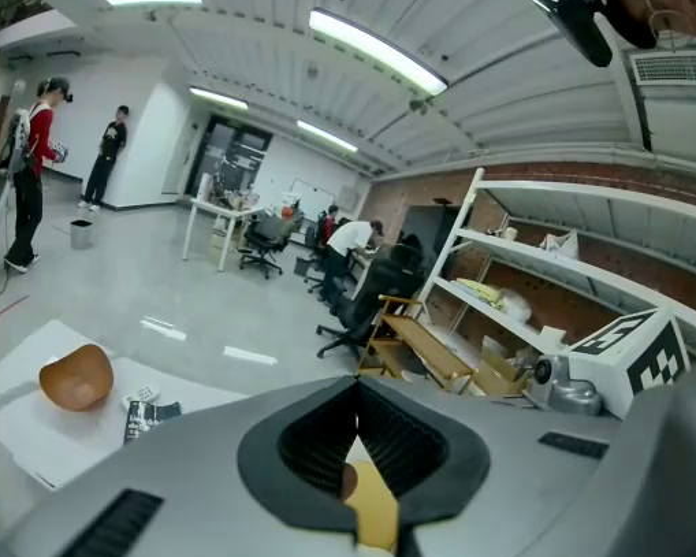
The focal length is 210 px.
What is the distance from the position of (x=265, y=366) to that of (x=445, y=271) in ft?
5.28

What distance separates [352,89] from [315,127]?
114.6 cm

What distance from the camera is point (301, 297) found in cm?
268.5

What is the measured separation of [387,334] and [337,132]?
3864mm

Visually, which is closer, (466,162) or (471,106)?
(471,106)

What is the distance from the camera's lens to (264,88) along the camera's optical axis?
8.994ft

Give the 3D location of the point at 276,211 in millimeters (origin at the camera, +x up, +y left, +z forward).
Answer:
(986, 1054, 2898)

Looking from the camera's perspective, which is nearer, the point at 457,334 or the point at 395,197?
the point at 457,334

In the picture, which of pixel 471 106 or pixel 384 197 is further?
pixel 384 197

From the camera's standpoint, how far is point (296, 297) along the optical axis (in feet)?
8.62

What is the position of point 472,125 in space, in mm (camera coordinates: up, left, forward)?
(1869, -1509, 1927)

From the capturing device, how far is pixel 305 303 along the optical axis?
8.450 ft

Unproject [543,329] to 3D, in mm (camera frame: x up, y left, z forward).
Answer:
(-304, -1127, 911)

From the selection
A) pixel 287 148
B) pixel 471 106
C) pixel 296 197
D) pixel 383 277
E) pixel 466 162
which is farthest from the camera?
pixel 287 148

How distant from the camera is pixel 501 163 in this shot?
71.47 inches

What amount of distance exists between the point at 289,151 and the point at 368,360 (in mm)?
5043

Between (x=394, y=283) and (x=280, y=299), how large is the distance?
4.928 feet

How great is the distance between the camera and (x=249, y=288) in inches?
91.90

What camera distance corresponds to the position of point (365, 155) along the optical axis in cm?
432.8

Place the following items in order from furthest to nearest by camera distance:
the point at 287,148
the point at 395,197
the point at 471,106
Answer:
the point at 287,148 > the point at 395,197 > the point at 471,106

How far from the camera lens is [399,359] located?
4.332ft

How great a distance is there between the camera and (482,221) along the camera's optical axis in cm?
199.5

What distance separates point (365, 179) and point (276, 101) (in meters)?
2.83
